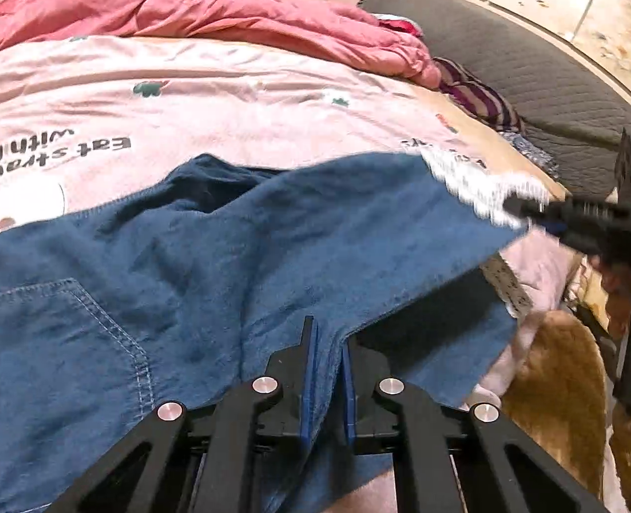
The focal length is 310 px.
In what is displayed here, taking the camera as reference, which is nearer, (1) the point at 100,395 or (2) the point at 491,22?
(1) the point at 100,395

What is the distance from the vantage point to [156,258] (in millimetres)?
137

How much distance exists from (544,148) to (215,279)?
59.89 inches

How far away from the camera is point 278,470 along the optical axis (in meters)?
0.095

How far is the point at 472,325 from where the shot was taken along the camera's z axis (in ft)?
0.690

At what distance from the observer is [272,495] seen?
9.1cm

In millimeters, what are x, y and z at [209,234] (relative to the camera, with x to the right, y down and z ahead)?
(-54, -11, 149)

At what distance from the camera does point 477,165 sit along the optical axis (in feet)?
1.618

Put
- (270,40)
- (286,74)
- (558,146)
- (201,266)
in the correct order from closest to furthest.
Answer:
1. (201,266)
2. (286,74)
3. (270,40)
4. (558,146)

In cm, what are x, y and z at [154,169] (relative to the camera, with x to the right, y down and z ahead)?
(-12.9, -6.8, 21.3)

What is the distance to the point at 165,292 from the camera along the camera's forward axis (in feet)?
0.435

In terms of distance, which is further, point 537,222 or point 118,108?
point 118,108

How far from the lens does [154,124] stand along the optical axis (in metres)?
0.251

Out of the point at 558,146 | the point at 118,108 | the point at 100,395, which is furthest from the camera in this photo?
the point at 558,146

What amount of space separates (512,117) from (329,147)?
3.998ft

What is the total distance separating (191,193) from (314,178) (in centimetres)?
7.7

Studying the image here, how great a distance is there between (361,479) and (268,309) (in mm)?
97

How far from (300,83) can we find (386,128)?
155mm

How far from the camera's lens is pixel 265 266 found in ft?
0.530

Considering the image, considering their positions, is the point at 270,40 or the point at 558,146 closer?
the point at 270,40

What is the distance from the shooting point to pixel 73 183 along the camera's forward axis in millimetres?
172

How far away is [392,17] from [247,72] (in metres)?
1.511

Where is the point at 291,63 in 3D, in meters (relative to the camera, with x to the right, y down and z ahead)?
(-0.047, -0.360, 0.491)
